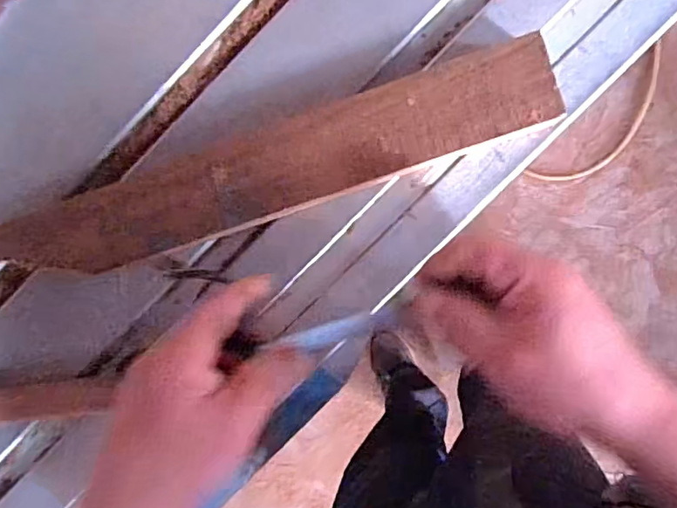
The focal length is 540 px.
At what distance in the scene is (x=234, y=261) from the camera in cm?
42.0

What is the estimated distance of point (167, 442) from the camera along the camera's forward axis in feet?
0.914

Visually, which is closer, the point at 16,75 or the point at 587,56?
the point at 587,56

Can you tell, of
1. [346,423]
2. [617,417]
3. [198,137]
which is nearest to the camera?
[617,417]

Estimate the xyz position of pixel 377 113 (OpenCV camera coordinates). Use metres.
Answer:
(0.026, -0.092, 0.349)

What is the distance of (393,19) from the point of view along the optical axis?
38.7 centimetres

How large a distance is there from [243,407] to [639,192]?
3.682 ft

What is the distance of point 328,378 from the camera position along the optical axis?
604mm

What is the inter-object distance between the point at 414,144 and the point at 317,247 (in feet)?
0.359

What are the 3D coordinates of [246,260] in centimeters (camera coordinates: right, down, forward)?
(-6.9, 0.4, 41.5)

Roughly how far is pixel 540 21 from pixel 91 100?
350 mm

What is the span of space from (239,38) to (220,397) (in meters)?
0.267

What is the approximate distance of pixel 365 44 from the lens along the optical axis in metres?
0.389

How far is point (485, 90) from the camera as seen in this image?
13.18 inches

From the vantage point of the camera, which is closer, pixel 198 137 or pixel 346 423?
pixel 198 137

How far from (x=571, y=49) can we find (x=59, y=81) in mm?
391

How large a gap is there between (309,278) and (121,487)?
0.600 ft

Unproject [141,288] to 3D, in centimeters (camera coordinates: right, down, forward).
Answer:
(-14.7, 2.5, 42.1)

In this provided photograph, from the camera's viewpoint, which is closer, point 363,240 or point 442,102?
point 442,102

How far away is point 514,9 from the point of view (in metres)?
0.363

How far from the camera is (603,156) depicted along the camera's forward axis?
1.148 metres

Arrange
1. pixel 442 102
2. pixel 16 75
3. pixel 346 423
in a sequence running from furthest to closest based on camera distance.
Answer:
pixel 346 423
pixel 16 75
pixel 442 102

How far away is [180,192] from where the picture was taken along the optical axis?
0.370 m
